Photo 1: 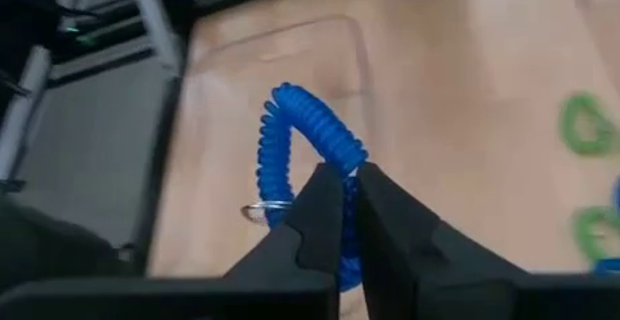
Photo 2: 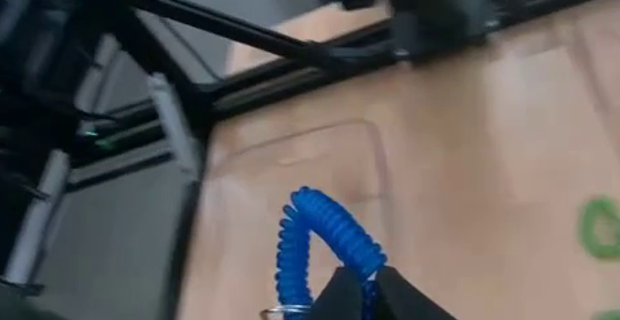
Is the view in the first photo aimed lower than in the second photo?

yes

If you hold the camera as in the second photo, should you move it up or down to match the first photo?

down

